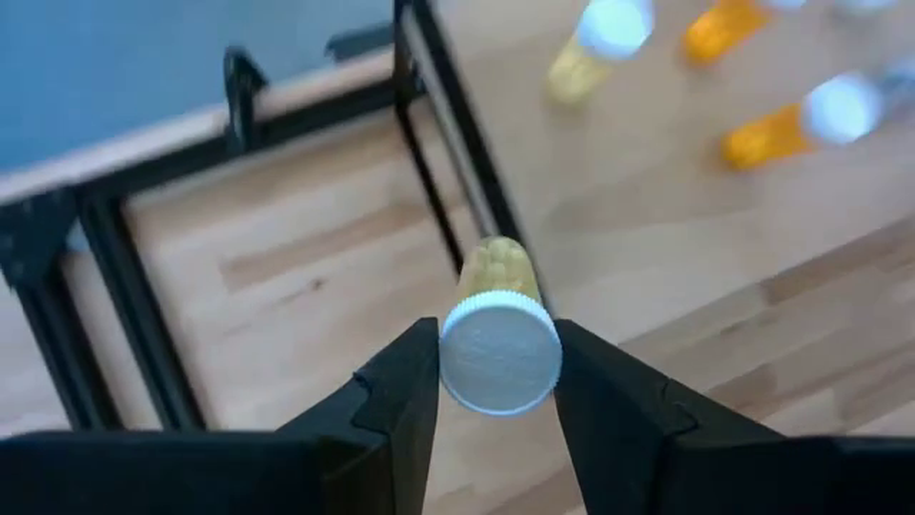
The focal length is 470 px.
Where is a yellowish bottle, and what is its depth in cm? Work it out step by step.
Pixel: (615, 27)
Edge pixels: (575, 31), (619, 61)
Size in the image = √((619 - 575)² + (61 - 31)²) = 53 px
Actual size ≈ 2.1 cm
Depth = focal length · actual size / size in the image = 470 · 2.1 / 53 = 18.6 cm
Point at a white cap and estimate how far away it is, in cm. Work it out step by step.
Pixel: (501, 349)
Edge pixels: (500, 291), (500, 415)
Size in the image = 415 - 291 = 124 px
Actual size ≈ 2.6 cm
Depth = focal length · actual size / size in the image = 470 · 2.6 / 124 = 9.9 cm
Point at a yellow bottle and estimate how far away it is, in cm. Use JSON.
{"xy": [837, 115], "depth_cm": 18.6}
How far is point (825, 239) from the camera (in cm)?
25.0
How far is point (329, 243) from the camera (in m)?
0.36
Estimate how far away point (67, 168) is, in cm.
32.9
